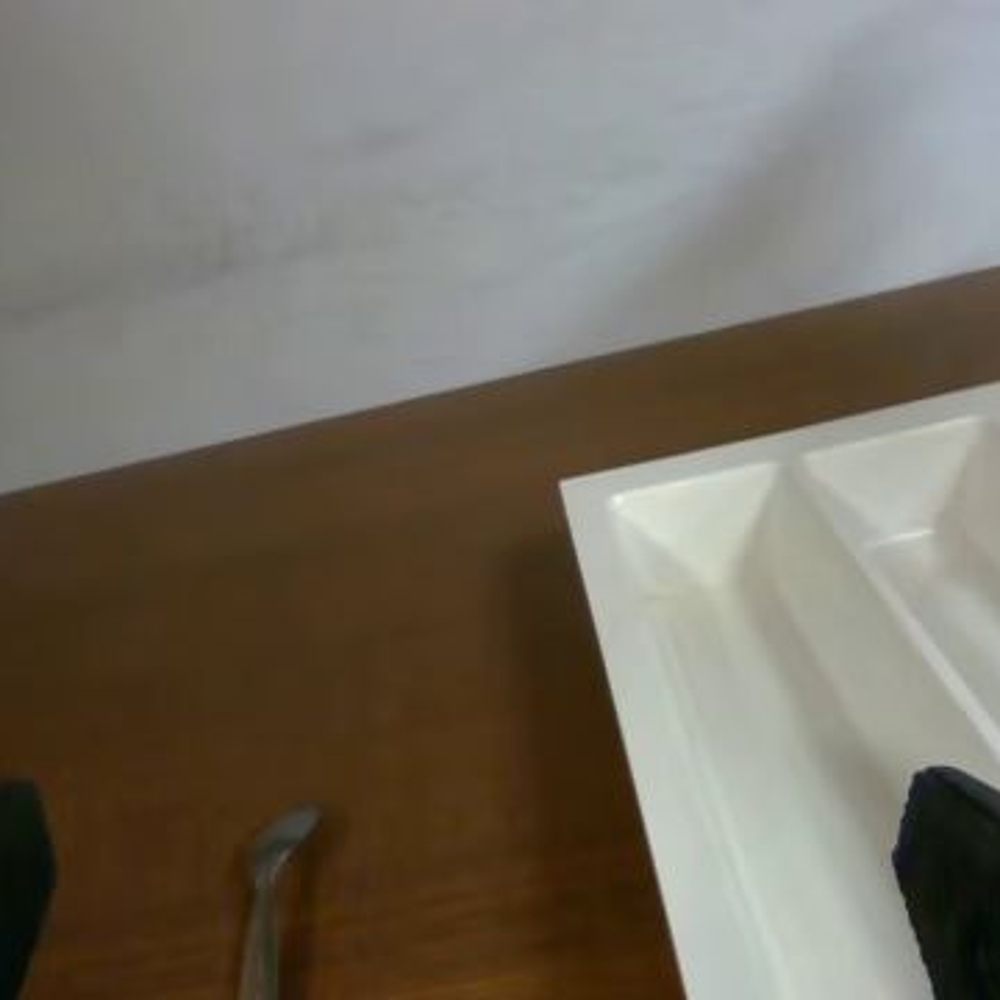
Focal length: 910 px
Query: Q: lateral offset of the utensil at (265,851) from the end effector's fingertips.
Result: left 2.9 inches
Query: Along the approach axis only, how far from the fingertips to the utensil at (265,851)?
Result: 6.2 inches
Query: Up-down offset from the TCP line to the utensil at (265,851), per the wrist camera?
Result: down 6.9 inches
